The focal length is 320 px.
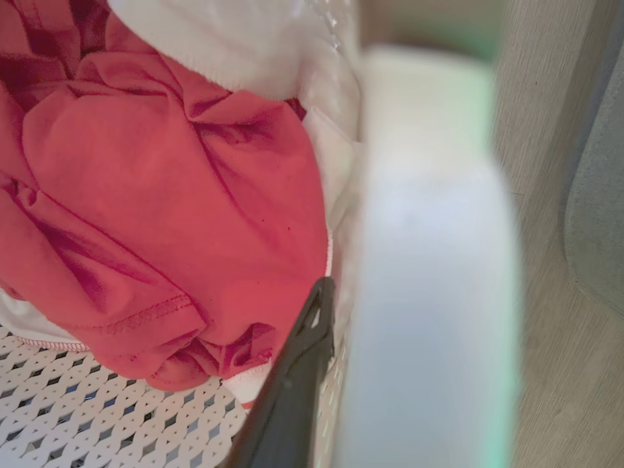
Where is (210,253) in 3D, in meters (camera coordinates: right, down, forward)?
(-0.050, 0.010, 0.166)

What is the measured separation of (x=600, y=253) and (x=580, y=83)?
249 millimetres

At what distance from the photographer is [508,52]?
1.107 feet

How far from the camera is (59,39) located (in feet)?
0.60

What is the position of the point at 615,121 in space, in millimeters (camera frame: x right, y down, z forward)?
(222, -83, 209)

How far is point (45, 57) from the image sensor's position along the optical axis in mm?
187

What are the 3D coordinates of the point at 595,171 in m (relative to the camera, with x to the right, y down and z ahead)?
(0.212, -0.047, 0.217)

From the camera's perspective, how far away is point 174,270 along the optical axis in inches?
6.83

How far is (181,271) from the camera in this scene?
0.17 metres

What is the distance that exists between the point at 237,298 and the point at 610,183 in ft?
0.84

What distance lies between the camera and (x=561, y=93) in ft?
1.10

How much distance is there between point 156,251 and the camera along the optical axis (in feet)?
0.56

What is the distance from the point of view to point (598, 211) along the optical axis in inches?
8.02

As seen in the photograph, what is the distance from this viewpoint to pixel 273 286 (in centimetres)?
16.6
